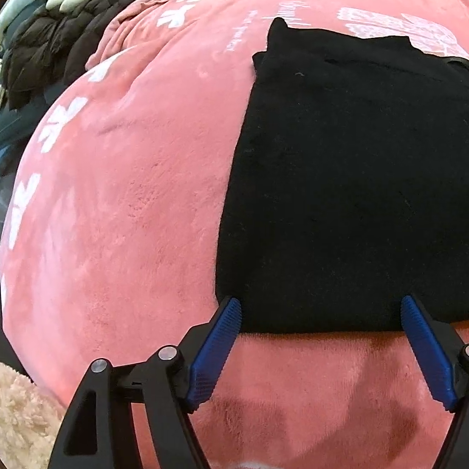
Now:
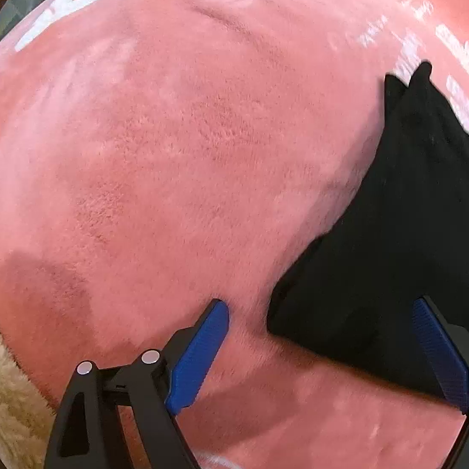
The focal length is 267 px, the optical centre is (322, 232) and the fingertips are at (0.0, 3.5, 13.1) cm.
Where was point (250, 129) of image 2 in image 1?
[157, 188]
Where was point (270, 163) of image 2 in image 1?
[179, 200]
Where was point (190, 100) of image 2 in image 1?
[116, 199]
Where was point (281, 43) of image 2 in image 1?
[160, 108]
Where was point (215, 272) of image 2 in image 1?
[175, 302]
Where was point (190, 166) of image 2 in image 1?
[132, 241]
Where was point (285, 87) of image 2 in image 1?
[171, 138]
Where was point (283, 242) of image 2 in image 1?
[210, 252]
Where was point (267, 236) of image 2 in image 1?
[197, 255]
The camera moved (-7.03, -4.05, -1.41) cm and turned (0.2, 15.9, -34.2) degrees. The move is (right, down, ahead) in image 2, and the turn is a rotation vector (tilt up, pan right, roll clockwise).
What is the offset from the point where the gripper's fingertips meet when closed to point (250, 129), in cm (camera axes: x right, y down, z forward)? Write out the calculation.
Match in image 1: (157, 188)
Lens distortion: too large to triangulate
Depth by eye ≈ 13.5 cm
Right of the camera ≈ -3.9 cm
Down from the camera ≈ -5.7 cm
From the fingertips = (right, down, depth) - fingertips = (-3.9, -5.7, 13.5) - (0.0, 3.5, 13.1) = (-3.9, -9.2, 0.4) cm
If I closed now, would that point be between the fingertips? no
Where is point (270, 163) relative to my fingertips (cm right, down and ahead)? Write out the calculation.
Match in image 1: (179, 200)
Lens distortion: too large to triangulate
Depth by eye ≈ 13.6 cm
Right of the camera ≈ -2.7 cm
Down from the camera ≈ -3.7 cm
From the fingertips = (right, down, depth) - fingertips = (-2.7, -3.7, 13.6) - (0.0, 3.5, 13.1) = (-2.7, -7.2, 0.5) cm
If I closed now, would that point be between the fingertips? no
